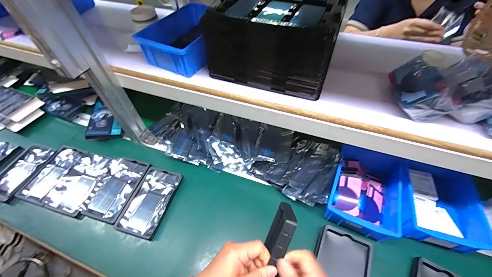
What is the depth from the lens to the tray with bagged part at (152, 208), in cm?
52.7
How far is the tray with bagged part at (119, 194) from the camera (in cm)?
54.8
